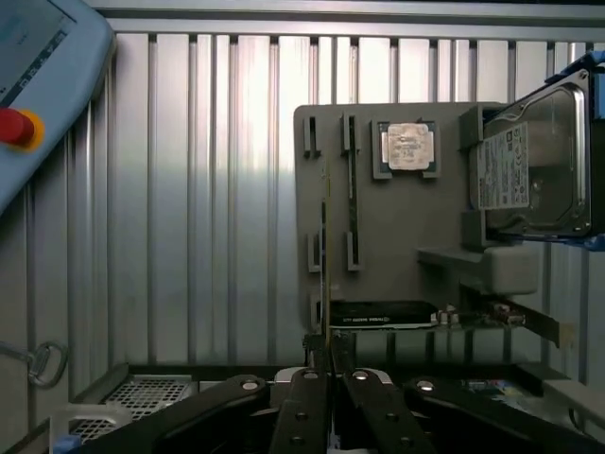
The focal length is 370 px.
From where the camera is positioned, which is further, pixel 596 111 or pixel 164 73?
pixel 164 73

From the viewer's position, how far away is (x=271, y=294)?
0.366m

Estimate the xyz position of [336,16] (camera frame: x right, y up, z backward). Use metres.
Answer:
(0.034, 0.214, -0.368)

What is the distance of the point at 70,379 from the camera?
365mm

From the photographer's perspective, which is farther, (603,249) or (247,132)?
(247,132)

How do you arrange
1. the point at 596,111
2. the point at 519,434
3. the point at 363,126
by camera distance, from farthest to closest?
1. the point at 363,126
2. the point at 596,111
3. the point at 519,434

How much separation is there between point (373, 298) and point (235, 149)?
19.7 centimetres

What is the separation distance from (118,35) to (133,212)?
6.87 inches

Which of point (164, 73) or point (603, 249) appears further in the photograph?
point (164, 73)

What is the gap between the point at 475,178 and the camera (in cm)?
34.2

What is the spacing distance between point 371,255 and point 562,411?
19.8 cm

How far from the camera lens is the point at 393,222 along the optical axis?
361 mm

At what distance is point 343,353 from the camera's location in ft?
0.434

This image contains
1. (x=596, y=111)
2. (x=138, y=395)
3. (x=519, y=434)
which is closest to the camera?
(x=519, y=434)

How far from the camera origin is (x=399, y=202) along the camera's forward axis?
1.184ft

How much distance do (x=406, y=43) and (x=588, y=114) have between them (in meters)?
0.203

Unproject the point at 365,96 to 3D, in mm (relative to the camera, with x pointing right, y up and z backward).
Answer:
(63, 134, -367)

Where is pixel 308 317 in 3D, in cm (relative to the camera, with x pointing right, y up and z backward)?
(0.7, -8.4, -36.6)

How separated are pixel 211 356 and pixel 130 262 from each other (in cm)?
12.1

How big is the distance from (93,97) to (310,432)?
1.205ft

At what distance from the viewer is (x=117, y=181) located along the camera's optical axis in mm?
362

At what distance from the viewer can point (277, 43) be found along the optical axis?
1.214ft

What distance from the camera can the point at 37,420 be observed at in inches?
14.34
